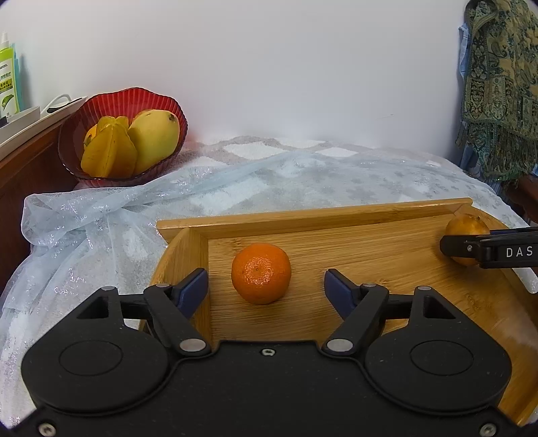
<question>width check, the small bright tangerine at pixel (x=260, y=269) vs 2 cm: is it wider</question>
<answer>yes</answer>
<question>Tell me how far into the scene the wooden tray at pixel (x=387, y=244) sits, measured from the camera. A rough figure will do.</question>
<answer>That's 21 cm.</answer>
<question>Which is at a greater distance from the camera, the small bright tangerine at pixel (x=260, y=269) or the red ribbed bowl at pixel (x=127, y=102)?</question>
<answer>That would be the red ribbed bowl.</answer>
<question>Say how far the wooden tray at pixel (x=387, y=244) is from the mango at pixel (x=154, y=132). A rough figure will do.</question>
<answer>Close to 31 cm.</answer>
